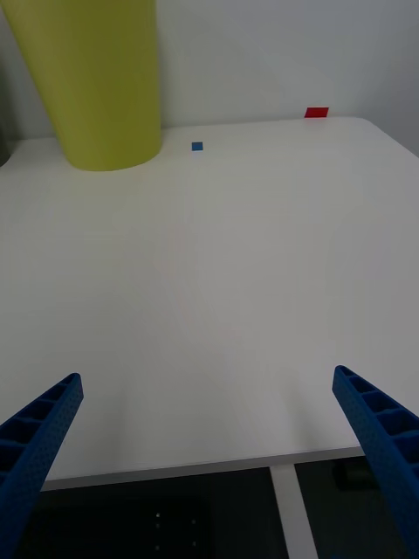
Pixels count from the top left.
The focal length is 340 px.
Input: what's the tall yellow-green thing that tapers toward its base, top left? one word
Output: bin
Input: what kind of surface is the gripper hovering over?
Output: a plain white tabletop
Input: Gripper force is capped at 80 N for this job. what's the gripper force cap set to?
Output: The gripper force cap is 80 N.
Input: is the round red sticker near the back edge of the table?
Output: The red piece near the back edge is four-sided, not round.
Input: Tell me the distance from the viewpoint to the white tabletop seen at 227,288. I need it in cm. Answer in JSON.
Output: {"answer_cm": 32.0}
